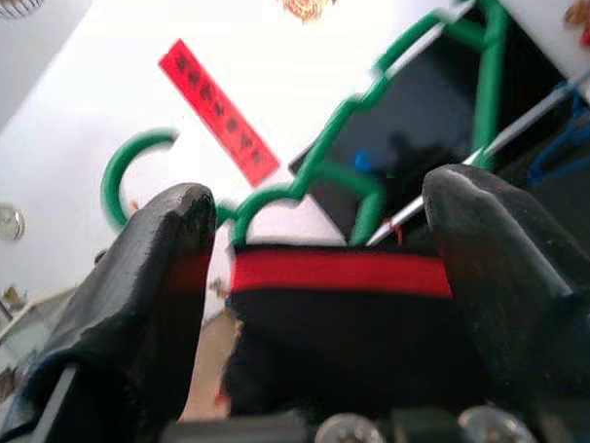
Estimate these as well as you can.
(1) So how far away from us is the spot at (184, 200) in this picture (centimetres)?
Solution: Depth: 8.3cm.
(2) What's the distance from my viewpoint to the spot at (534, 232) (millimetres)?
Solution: Roughly 64mm.
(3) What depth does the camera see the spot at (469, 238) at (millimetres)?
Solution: About 79mm.
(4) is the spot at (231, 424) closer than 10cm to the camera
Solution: Yes.
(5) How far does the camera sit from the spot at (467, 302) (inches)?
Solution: 3.3in, roughly.
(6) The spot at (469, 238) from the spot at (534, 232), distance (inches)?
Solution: roughly 0.6in
